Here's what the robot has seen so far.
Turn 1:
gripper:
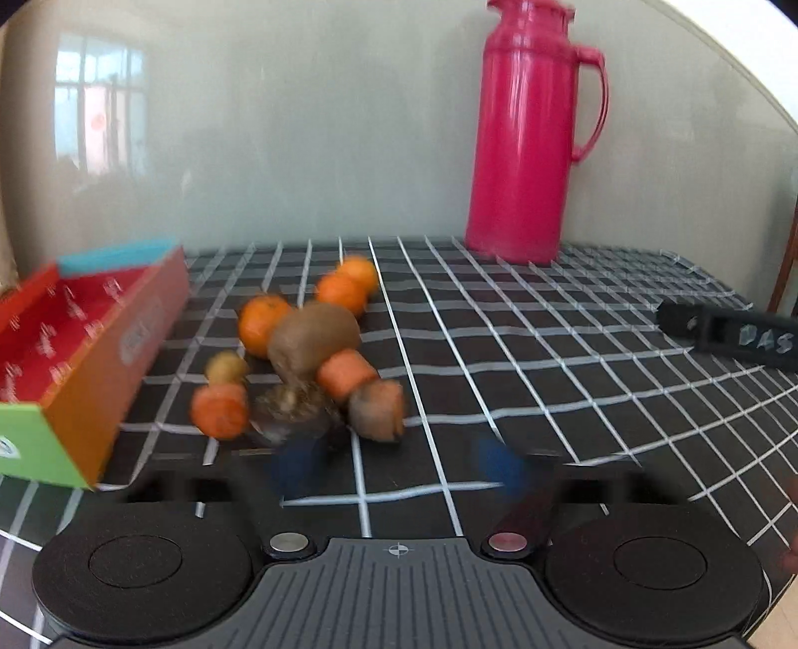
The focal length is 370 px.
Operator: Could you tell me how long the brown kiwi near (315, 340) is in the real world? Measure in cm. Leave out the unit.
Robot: 5.7
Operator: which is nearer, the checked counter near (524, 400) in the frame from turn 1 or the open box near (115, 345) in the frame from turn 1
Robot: open box
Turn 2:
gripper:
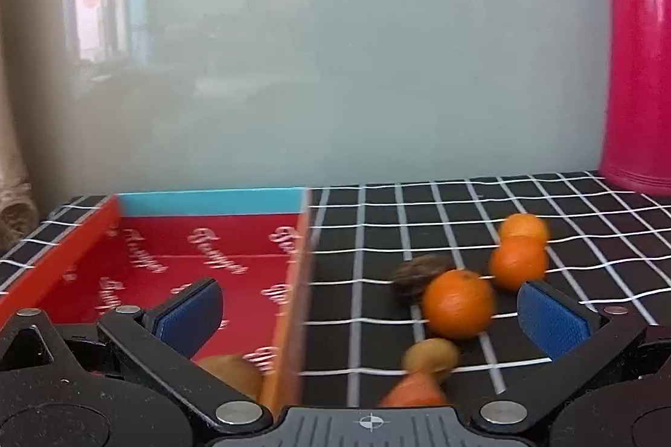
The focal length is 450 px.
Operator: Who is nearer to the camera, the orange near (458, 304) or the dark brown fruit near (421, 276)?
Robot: orange
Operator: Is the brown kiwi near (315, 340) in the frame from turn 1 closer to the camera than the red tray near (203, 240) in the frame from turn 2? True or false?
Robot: True.
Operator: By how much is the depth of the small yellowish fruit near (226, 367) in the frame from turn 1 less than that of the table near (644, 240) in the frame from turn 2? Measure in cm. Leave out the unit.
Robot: 14.6
